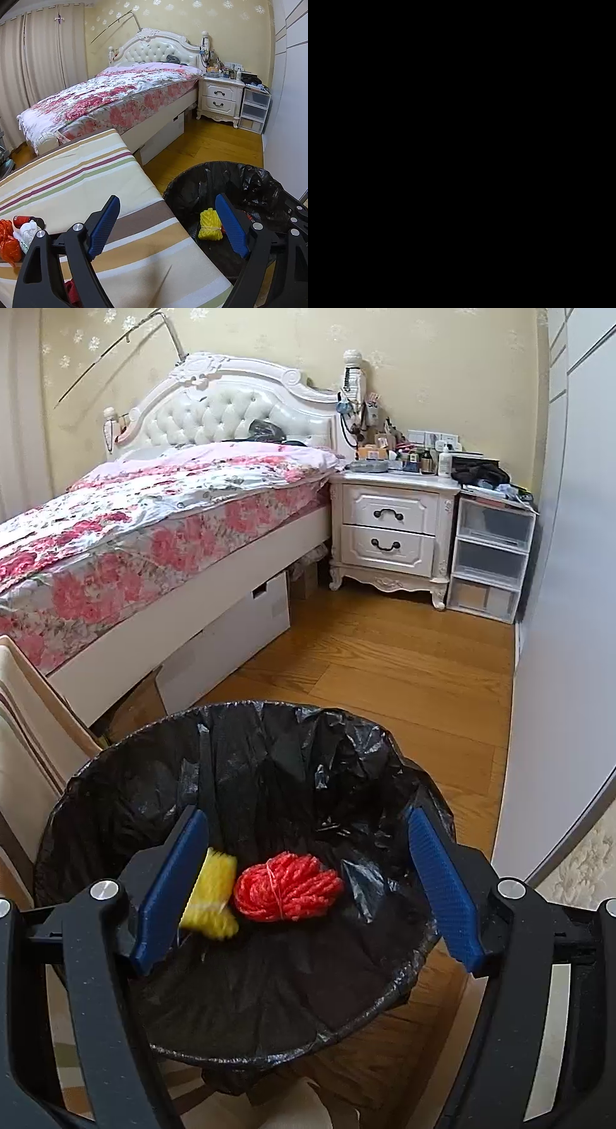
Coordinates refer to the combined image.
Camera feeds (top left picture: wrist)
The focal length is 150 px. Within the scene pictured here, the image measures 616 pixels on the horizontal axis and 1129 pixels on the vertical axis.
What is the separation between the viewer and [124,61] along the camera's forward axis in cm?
221.8

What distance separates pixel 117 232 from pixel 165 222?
5.9cm

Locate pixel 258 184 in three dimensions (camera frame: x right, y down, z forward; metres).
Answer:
(0.243, 0.069, 0.273)

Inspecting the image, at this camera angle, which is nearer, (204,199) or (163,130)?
(204,199)

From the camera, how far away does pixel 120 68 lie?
6.328ft

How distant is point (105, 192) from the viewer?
0.202 metres

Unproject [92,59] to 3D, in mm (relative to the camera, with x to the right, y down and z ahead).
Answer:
(-1415, -2091, 2526)

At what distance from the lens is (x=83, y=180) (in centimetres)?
22.7

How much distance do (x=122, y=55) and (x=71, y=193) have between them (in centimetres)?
274.5

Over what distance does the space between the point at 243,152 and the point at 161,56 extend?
1758 millimetres

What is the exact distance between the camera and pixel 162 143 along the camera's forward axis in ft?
4.194

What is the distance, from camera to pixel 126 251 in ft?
0.434

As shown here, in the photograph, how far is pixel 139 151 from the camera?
3.437 feet

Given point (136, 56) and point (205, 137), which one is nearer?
point (205, 137)

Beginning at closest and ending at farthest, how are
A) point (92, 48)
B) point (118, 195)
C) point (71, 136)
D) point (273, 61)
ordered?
point (118, 195) → point (71, 136) → point (273, 61) → point (92, 48)

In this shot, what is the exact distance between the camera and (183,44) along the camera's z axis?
1.590m

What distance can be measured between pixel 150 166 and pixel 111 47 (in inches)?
102.09
